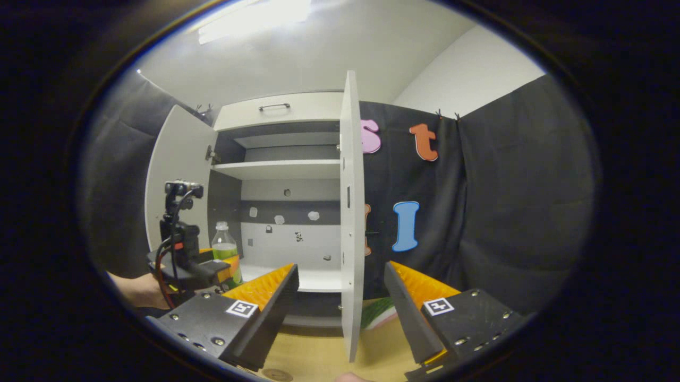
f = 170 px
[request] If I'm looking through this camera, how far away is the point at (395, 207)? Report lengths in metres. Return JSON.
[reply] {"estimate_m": 0.850}
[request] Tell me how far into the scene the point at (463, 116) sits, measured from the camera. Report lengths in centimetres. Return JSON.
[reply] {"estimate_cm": 84.9}
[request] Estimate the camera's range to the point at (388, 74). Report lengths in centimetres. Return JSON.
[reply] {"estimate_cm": 151.7}
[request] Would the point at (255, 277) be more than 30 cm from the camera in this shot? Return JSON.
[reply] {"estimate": true}
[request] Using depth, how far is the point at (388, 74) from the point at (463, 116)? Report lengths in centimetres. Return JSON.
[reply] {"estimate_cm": 127.2}
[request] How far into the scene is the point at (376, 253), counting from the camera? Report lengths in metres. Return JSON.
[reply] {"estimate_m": 0.830}
